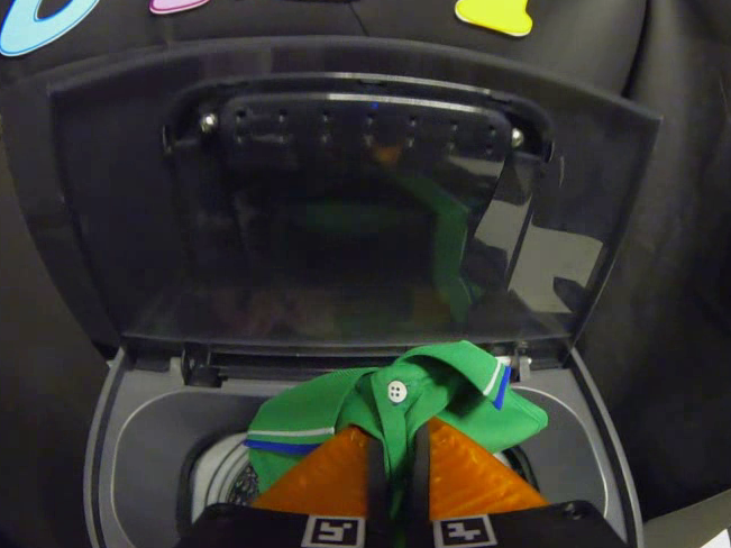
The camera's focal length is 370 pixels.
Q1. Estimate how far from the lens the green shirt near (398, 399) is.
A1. The distance between the lens and the green shirt near (398, 399) is 0.137 metres.

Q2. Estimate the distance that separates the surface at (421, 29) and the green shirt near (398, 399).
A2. In the real scene, the surface at (421, 29) and the green shirt near (398, 399) are separated by 0.600 metres, point to point.

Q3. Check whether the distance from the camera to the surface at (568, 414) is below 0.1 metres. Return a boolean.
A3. False

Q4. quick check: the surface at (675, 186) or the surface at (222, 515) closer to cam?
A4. Between the surface at (675, 186) and the surface at (222, 515), the lens is nearest to the surface at (222, 515).

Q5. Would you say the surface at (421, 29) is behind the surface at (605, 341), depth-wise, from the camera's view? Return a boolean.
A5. False

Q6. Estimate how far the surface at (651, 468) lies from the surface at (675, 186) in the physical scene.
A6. The direct distance between the surface at (675, 186) and the surface at (651, 468) works out to 0.657 metres.

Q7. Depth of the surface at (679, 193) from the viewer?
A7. The distance between the lens and the surface at (679, 193) is 0.467 metres.

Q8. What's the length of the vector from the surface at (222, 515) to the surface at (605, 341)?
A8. In the real scene, the surface at (222, 515) and the surface at (605, 341) are separated by 0.819 metres, point to point.

